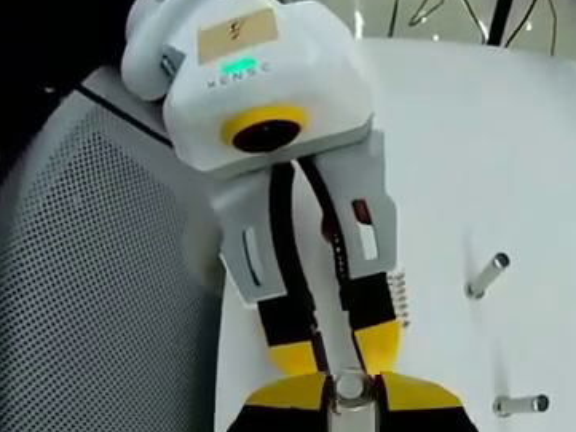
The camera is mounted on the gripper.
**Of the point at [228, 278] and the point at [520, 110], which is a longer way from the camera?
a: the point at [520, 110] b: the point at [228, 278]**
a: the point at [520, 110]

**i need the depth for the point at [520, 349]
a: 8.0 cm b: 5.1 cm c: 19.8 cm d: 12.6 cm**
c: 19.8 cm

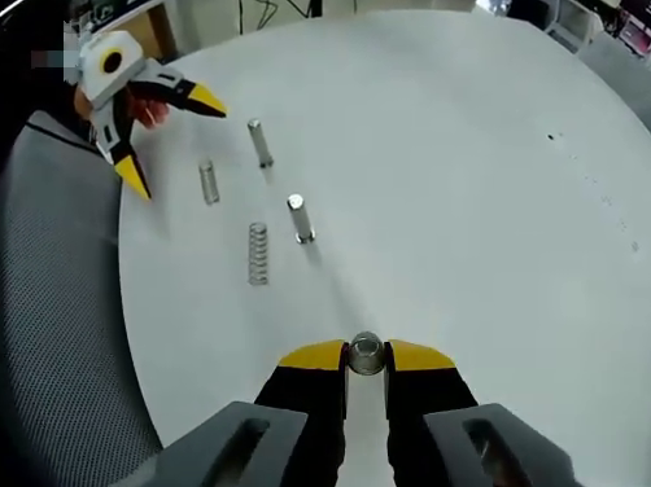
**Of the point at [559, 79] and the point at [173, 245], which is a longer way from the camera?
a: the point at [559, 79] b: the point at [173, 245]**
a: the point at [559, 79]

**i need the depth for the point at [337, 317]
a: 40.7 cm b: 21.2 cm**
b: 21.2 cm

